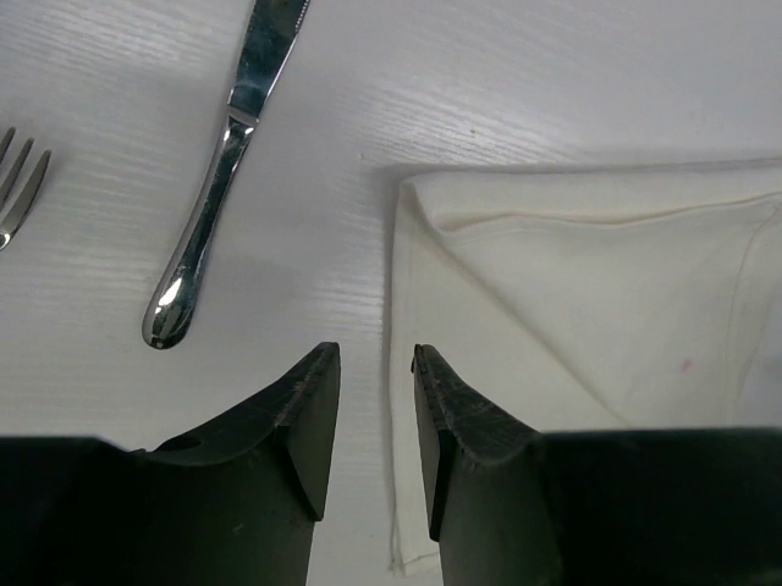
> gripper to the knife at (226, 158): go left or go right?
Left.
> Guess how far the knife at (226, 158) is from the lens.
About 7.0 inches.
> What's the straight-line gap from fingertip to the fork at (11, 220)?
About 5.3 inches.
